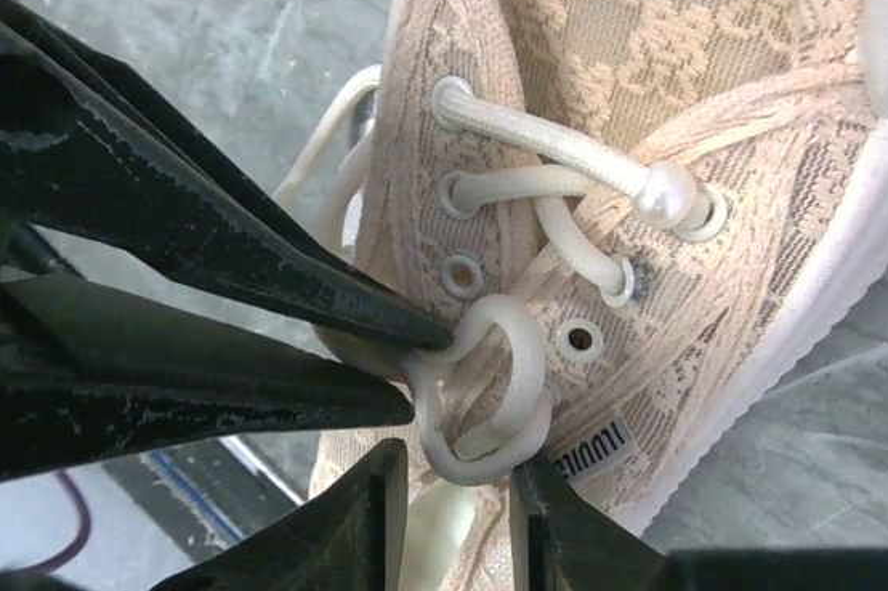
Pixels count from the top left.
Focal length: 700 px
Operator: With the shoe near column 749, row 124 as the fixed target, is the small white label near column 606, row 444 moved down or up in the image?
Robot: Up.
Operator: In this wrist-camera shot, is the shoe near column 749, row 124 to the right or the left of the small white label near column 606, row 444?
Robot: Right.
